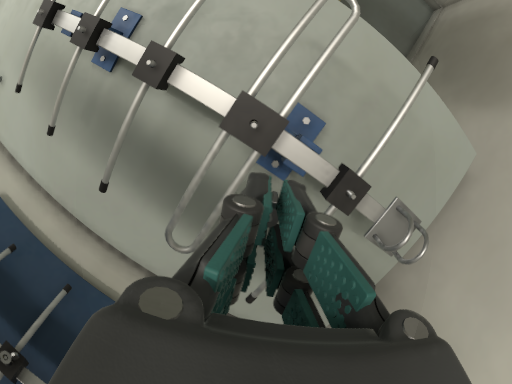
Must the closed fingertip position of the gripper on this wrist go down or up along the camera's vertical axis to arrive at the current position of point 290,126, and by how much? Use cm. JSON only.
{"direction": "up", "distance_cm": 10.6}

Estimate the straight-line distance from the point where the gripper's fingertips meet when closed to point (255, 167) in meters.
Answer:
0.20

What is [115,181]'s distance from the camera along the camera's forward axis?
1.092 ft

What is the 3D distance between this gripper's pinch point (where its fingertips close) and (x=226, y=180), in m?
0.21

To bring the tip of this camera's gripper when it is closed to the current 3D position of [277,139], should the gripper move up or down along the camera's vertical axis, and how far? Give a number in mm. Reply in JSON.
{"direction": "up", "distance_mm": 66}

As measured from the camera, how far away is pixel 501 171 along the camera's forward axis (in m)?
0.28

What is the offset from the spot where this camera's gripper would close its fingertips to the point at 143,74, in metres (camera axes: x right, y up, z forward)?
(-0.105, 0.123, 0.038)

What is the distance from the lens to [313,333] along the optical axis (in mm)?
40

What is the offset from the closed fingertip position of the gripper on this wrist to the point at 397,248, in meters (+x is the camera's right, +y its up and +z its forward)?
(0.126, -0.033, 0.055)

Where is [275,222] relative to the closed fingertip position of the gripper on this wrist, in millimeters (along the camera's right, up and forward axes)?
(5, 1, 13)

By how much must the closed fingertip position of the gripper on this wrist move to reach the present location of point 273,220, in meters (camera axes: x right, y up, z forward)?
(0.004, 0.002, 0.012)

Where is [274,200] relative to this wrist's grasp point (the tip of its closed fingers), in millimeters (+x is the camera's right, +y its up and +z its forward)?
(3, 15, -2)

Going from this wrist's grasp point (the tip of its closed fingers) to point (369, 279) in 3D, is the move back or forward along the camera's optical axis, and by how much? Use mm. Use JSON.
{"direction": "back", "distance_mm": 70}

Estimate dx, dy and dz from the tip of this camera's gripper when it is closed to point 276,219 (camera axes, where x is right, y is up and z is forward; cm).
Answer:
(0.6, 0.3, 1.2)

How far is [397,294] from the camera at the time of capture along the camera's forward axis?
412 millimetres

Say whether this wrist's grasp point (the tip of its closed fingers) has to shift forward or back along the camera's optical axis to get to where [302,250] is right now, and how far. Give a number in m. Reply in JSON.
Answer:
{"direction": "back", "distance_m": 0.039}

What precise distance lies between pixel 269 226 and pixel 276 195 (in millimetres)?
24

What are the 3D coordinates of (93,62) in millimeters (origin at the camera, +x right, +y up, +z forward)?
(-258, 206, 259)
